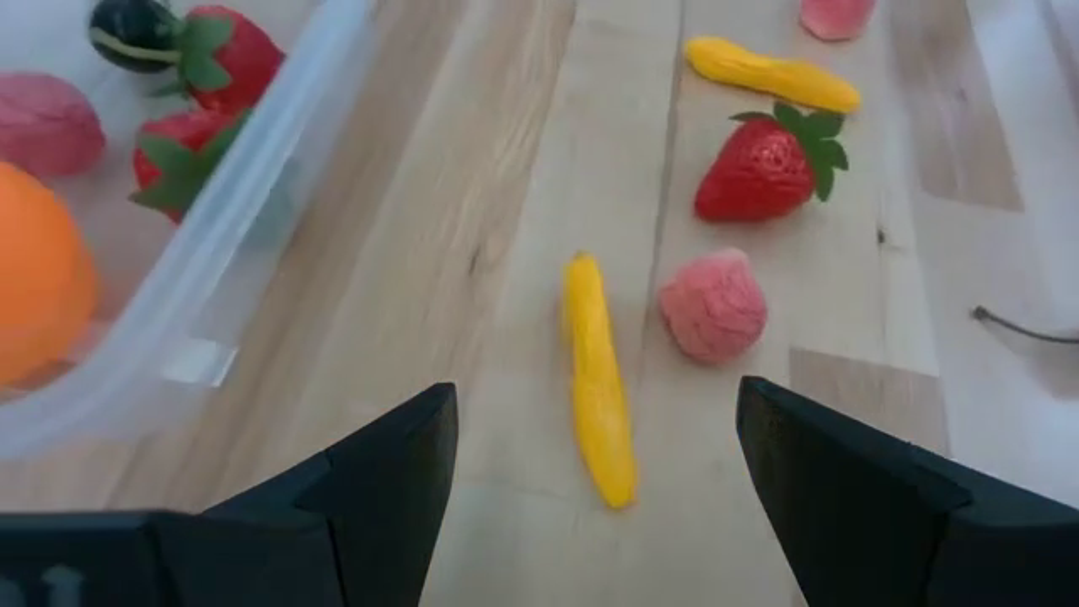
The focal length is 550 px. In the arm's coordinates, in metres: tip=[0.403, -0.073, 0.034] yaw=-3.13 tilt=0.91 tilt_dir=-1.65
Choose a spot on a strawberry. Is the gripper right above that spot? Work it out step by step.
Strawberry: at (767, 164)
Where the gripper would land: (567, 459)
Offset right in the image ≈ 0.057 m
Offset up in the image ≈ 0.080 m
Image right, in the arm's axes = (cos(yaw), sin(yaw)) = (cos(-3.13), sin(-3.13)) = (-1.000, -0.012)
Image up, in the arm's axes = (-sin(yaw), cos(yaw)) = (0.012, -1.000)
Move = offset right · image right + offset up · image up = 0.057 · (-1.000, -0.012) + 0.080 · (0.012, -1.000) = (-0.056, -0.081) m
Target = tip + move = (0.403, -0.073) + (-0.056, -0.081) = (0.347, -0.154) m
Length of the move = √((-0.056)² + (-0.081)²) = 0.098 m
Lined up (within 0.02 m)? 0.098 ≥ 0.02, so no
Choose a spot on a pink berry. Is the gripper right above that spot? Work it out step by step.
Pink berry: at (712, 304)
Where the gripper would land: (567, 459)
Offset right in the image ≈ 0.035 m
Offset up in the image ≈ 0.035 m
Image right, in the arm's axes = (cos(yaw), sin(yaw)) = (cos(-3.13), sin(-3.13)) = (-1.000, -0.012)
Image up, in the arm's axes = (-sin(yaw), cos(yaw)) = (0.012, -1.000)
Move = offset right · image right + offset up · image up = 0.035 · (-1.000, -0.012) + 0.035 · (0.012, -1.000) = (-0.035, -0.035) m
Target = tip + move = (0.403, -0.073) + (-0.035, -0.035) = (0.368, -0.108) m
Length of the move = √((-0.035)² + (-0.035)²) = 0.049 m
Lined up (within 0.02 m)? 0.049 ≥ 0.02, so no
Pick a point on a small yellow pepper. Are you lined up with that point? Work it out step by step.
Small yellow pepper: at (597, 380)
Where the gripper would land: (567, 459)
Offset right in the image ≈ 0.006 m
Offset up in the image ≈ 0.018 m
Image right, in the arm's axes = (cos(yaw), sin(yaw)) = (cos(-3.13), sin(-3.13)) = (-1.000, -0.012)
Image up, in the arm's axes = (-sin(yaw), cos(yaw)) = (0.012, -1.000)
Move = offset right · image right + offset up · image up = 0.006 · (-1.000, -0.012) + 0.018 · (0.012, -1.000) = (-0.006, -0.018) m
Target = tip + move = (0.403, -0.073) + (-0.006, -0.018) = (0.397, -0.091) m
Length of the move = √((-0.006)² + (-0.018)²) = 0.019 m
Lined up (within 0.02 m)? 0.019 < 0.02, so yes
